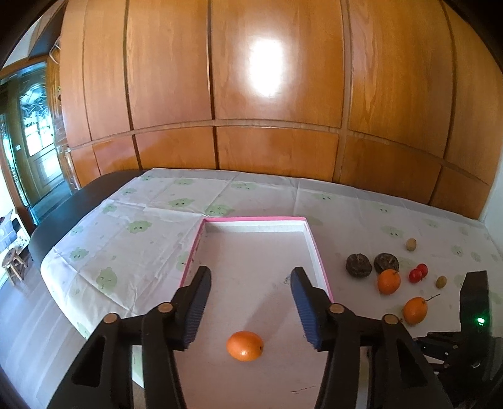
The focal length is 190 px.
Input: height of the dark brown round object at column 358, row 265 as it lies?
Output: 18 millimeters
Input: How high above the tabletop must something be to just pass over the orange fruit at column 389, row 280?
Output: 26 millimeters
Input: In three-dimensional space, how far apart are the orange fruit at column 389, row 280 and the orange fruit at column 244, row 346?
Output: 221 millimeters
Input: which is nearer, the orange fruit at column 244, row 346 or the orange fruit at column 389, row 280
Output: The orange fruit at column 244, row 346
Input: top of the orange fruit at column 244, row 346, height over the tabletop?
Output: 32 millimeters
